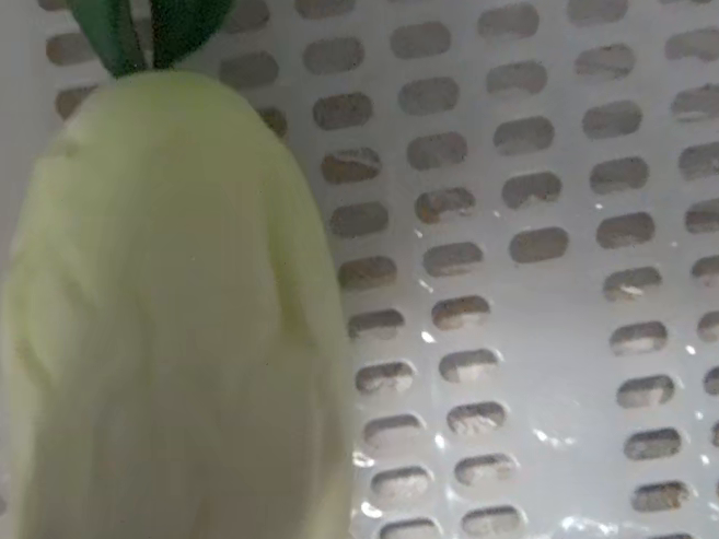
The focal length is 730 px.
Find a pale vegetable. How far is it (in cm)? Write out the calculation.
Pixel: (175, 332)
Edge pixels: (14, 471), (349, 465)
Size in pixels = sqrt((349 - 14)^2 + (471 - 465)^2) = 335 px
Actual size: about 4.2 cm
Distance from the camera = focal length * actual size / size in pixels = 730 * 4.2 / 335 = 9.2 cm
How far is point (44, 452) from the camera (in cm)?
9.0
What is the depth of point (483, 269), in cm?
13.5
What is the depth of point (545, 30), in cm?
13.1
